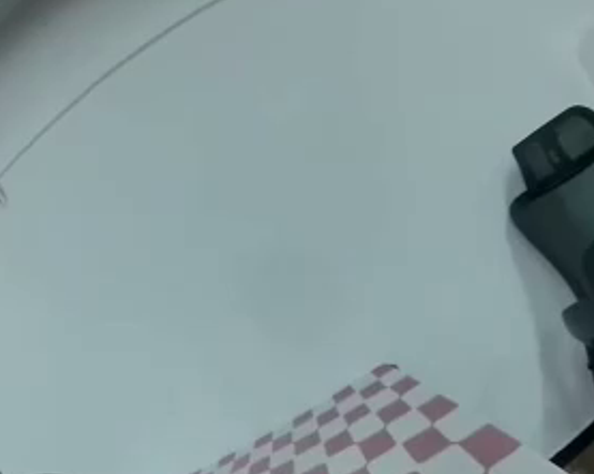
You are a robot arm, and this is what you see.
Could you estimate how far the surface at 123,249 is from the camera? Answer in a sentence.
I'd estimate 95.8 centimetres.
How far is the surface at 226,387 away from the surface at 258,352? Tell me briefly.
Close to 14.7 centimetres.
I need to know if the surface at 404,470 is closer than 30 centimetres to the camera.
no
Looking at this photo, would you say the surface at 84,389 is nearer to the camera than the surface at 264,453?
no
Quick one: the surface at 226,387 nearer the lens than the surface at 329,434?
no
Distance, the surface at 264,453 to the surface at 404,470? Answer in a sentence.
The distance is about 45.0 centimetres.
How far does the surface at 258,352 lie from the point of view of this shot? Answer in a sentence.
That's 91.2 centimetres.
